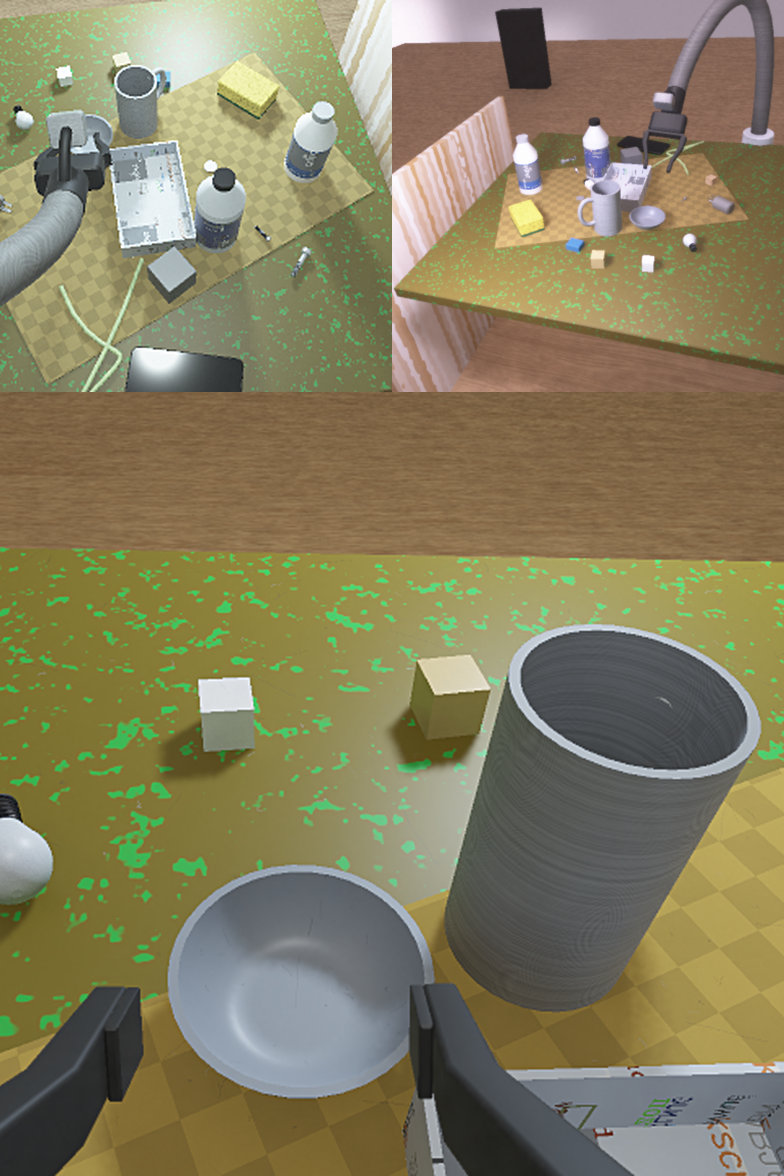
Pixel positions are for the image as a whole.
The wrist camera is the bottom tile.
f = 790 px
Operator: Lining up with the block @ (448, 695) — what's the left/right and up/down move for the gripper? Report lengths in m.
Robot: 0.061 metres right, then 0.041 metres up
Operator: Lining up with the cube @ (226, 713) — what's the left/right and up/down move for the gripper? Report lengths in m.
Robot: 0.035 metres left, then 0.035 metres up
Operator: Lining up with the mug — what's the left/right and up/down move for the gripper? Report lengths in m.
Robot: 0.074 metres right, then 0.020 metres up
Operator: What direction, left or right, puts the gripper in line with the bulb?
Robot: left
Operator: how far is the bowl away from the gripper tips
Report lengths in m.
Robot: 0.128 metres
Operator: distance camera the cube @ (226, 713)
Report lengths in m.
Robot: 0.334 metres
